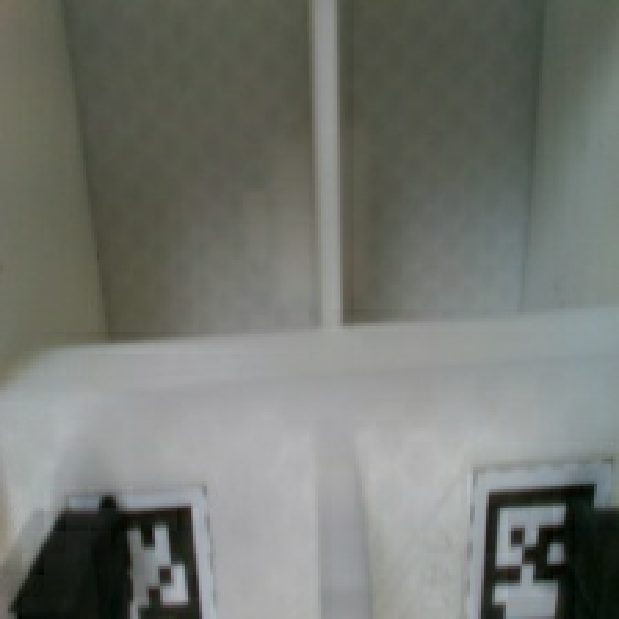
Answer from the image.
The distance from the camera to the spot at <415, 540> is 7 centimetres.
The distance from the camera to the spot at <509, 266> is 13 centimetres.
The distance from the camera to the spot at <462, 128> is 12 centimetres.
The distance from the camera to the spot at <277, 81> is 12 centimetres.
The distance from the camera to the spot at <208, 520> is 7 centimetres.
